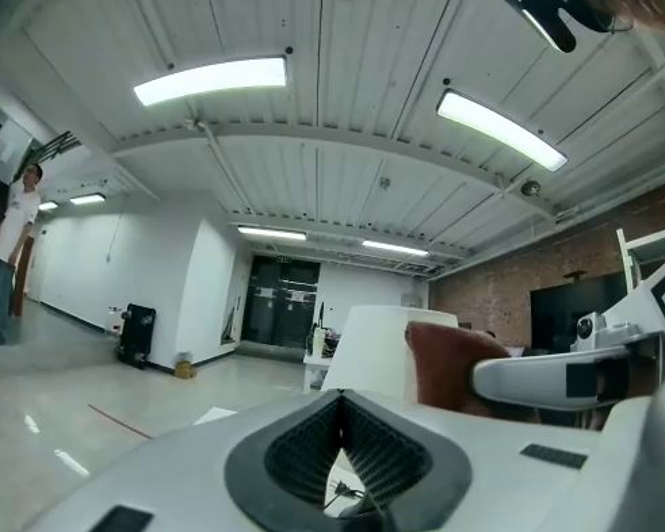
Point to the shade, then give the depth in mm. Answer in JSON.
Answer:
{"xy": [369, 344], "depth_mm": 197}

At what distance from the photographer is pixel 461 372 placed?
10.6 centimetres

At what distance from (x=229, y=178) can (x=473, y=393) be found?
3184 mm

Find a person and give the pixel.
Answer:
[8,253]

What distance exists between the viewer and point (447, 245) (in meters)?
3.709

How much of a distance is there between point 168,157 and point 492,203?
14.080ft

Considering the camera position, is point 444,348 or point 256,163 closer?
point 444,348

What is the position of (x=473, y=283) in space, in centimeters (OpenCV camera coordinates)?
(270.9, 27.7, 347.9)

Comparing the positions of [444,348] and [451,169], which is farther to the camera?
[451,169]

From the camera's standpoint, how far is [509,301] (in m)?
2.601

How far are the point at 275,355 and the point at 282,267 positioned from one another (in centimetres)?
197.1

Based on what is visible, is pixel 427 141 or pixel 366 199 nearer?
pixel 427 141

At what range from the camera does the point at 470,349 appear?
0.362ft

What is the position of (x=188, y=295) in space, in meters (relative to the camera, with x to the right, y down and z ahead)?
(-2.063, 0.378, 2.588)

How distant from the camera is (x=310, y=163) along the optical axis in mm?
2342

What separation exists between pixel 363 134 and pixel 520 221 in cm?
268.0

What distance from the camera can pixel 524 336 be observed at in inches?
85.78

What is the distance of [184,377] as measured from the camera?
2.150 meters

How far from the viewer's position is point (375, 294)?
4587mm
